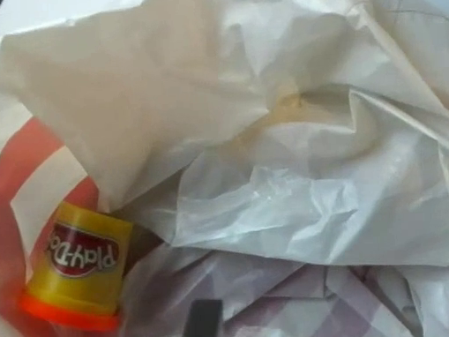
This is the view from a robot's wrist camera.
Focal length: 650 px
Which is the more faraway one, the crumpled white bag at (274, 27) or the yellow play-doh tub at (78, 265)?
That would be the yellow play-doh tub.
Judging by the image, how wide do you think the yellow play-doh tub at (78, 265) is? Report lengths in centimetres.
Roughly 4.4 centimetres.
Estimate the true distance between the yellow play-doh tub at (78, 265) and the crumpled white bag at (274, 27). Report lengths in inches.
Approximately 5.8 inches.
